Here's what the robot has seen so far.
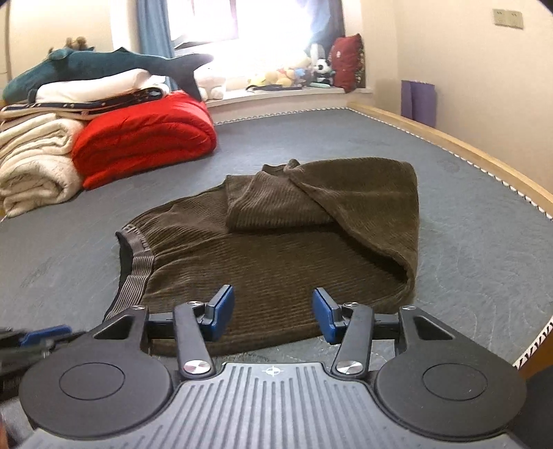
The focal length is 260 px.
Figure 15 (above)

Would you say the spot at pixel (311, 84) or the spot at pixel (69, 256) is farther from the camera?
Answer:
Looks like the spot at pixel (311, 84).
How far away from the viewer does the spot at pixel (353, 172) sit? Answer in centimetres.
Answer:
Its depth is about 42.6 centimetres.
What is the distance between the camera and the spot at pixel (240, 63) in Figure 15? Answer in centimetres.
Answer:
The spot at pixel (240, 63) in Figure 15 sits about 166.3 centimetres away.
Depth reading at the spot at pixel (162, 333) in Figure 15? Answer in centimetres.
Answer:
I'd estimate 8.3 centimetres.
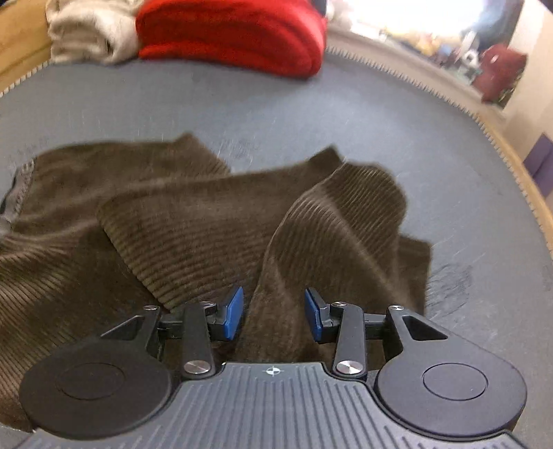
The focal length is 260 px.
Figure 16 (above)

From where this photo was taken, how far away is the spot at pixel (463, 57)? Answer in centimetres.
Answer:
It's 81.7 centimetres away.
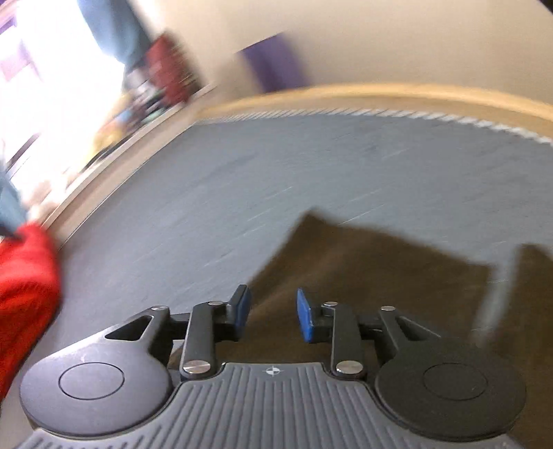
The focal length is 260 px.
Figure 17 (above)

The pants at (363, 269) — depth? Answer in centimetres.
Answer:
I'd estimate 22.2 centimetres.
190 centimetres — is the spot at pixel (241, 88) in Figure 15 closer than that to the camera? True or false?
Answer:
True.
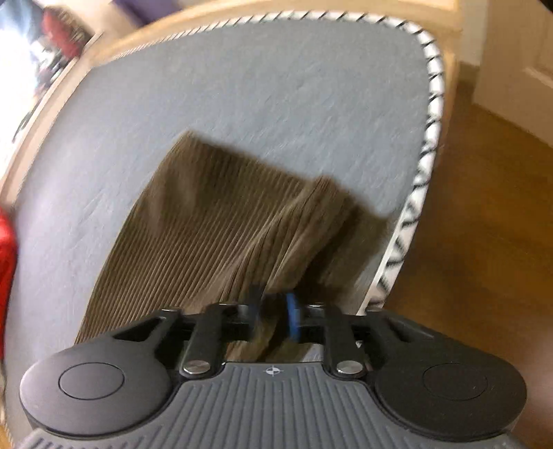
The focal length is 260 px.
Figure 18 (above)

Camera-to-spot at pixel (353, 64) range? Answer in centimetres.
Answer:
It's about 24.5 centimetres away.
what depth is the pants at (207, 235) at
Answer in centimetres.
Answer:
Roughly 23.4 centimetres from the viewpoint.
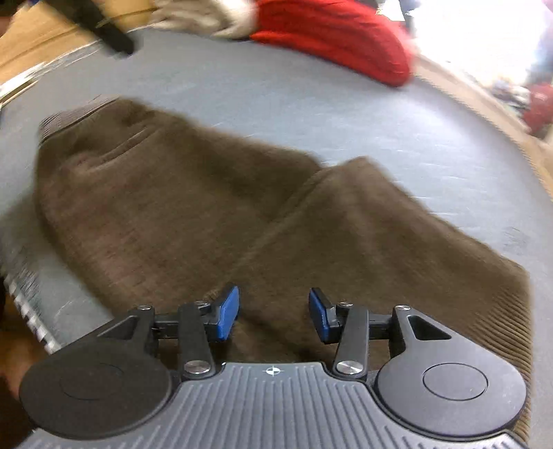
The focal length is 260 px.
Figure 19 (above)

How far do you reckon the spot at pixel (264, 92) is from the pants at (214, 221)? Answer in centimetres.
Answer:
38.8 centimetres
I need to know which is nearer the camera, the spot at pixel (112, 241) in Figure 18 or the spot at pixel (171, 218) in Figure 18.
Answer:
The spot at pixel (171, 218) in Figure 18 is the nearer one.
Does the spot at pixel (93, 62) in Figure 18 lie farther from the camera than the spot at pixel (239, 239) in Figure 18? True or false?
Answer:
True.
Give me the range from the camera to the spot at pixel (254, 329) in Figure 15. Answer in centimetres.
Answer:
It's roughly 28.7 centimetres from the lens.
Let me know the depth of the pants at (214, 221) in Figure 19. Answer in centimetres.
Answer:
Its depth is about 18.2 centimetres.
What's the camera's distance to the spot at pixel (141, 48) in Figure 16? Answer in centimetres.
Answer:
Around 60.0 centimetres.
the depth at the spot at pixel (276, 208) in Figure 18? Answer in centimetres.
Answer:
It's 22.0 centimetres away.
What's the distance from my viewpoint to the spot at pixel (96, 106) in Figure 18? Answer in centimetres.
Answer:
Approximately 57.7 centimetres.
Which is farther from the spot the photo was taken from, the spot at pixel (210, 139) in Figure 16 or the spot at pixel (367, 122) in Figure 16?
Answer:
The farther one is the spot at pixel (367, 122) in Figure 16.
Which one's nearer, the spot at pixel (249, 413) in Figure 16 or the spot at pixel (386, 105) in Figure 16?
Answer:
That would be the spot at pixel (249, 413) in Figure 16.
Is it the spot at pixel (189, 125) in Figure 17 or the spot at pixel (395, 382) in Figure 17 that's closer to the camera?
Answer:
The spot at pixel (395, 382) in Figure 17 is the nearer one.
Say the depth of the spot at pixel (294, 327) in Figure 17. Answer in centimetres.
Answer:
It's about 18.7 centimetres away.
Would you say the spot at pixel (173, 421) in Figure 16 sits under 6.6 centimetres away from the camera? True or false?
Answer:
True.
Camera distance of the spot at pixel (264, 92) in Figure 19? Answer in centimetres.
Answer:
That's 45.4 centimetres.
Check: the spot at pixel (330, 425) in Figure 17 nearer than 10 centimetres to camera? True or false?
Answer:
True.
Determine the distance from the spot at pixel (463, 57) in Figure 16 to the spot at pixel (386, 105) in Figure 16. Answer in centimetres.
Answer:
It comes to 83.5 centimetres.
